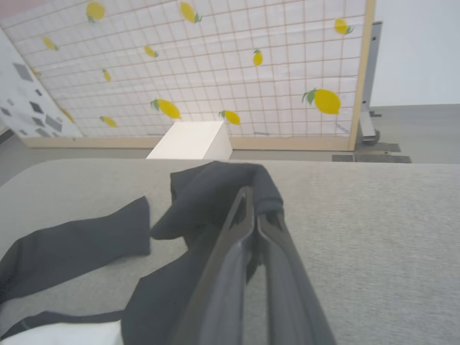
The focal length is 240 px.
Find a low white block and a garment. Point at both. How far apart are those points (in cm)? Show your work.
Low white block: at (195, 140), depth: about 81.2 cm
Garment: at (72, 248), depth: about 27.6 cm
Difference across the image: about 20.2 cm
Depth difference = 81.2 - 27.6 = 53.6 cm
Straight-line distance = sqrt(difference across the image^2 + depth difference^2) = sqrt(20.2^2 + 53.6^2) = 57.3 cm
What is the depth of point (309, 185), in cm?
29.4
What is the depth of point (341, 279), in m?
0.207
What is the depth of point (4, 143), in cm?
150.0
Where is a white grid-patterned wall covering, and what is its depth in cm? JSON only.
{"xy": [170, 59], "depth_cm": 74.5}
